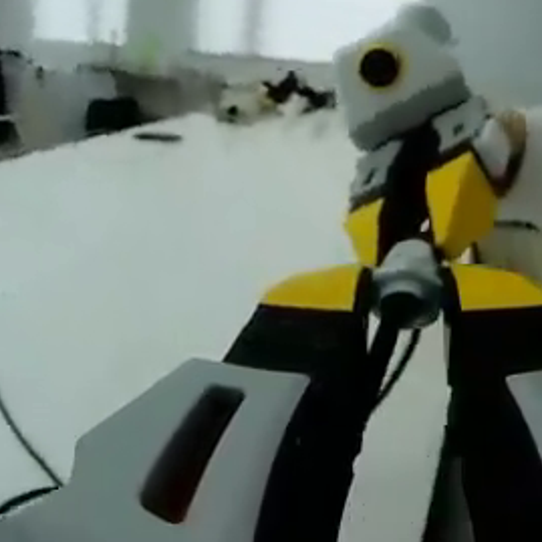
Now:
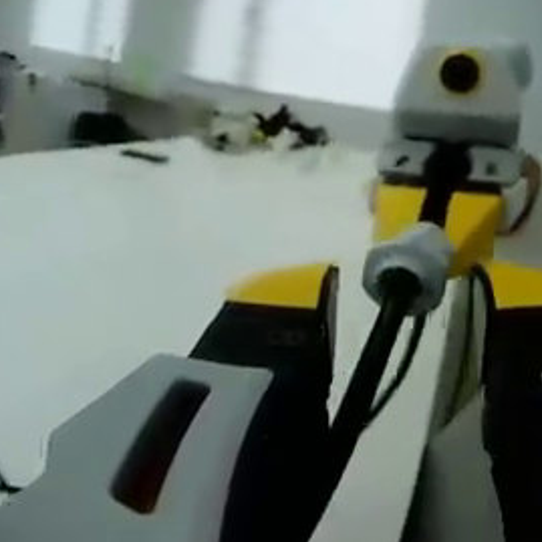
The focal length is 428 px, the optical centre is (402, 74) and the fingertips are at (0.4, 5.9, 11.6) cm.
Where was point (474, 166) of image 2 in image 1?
[442, 136]
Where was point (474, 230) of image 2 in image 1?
[457, 200]
